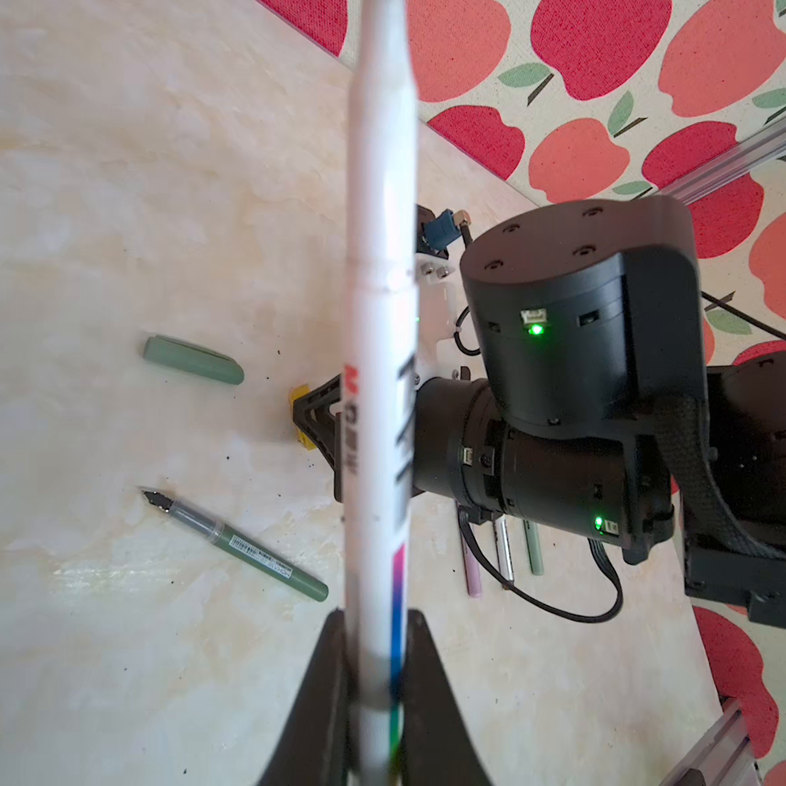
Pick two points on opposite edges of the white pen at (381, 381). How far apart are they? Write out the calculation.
Physical size ≈ 1.0 cm
Edge pixels: (341, 380), (416, 382)
Size in the image = √((416 − 341)² + (382 − 380)²) = 75 px
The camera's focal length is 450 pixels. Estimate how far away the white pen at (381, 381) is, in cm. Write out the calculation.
Depth = focal length × physical size ÷ size in the image = 450 × 1.0 ÷ 75 = 6.0 cm
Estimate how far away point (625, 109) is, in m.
0.652
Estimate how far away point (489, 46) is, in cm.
54.8
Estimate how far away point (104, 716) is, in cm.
20.1
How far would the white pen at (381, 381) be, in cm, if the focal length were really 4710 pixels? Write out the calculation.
Depth = focal length × physical size ÷ size in the image = 4710 × 1.0 ÷ 75 = 62.8 cm
